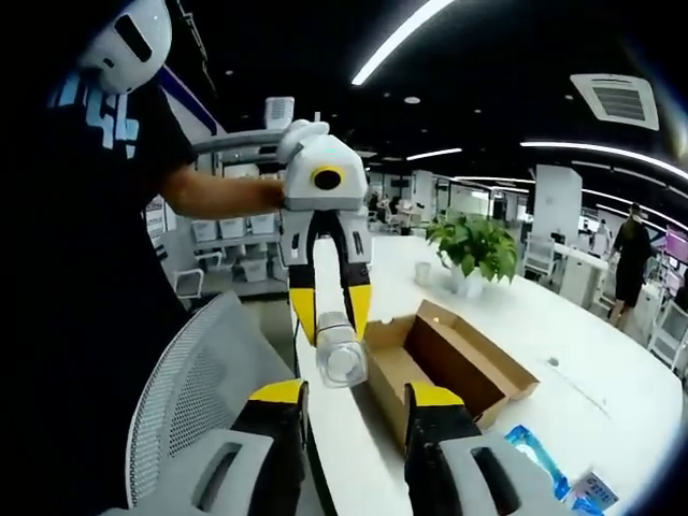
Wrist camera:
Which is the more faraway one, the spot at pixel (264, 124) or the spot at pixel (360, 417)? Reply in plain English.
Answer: I'd go with the spot at pixel (264, 124).
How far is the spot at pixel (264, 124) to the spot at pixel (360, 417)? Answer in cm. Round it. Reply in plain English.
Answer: Approximately 258 cm.
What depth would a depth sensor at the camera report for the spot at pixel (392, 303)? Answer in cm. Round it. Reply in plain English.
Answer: That's 75 cm.
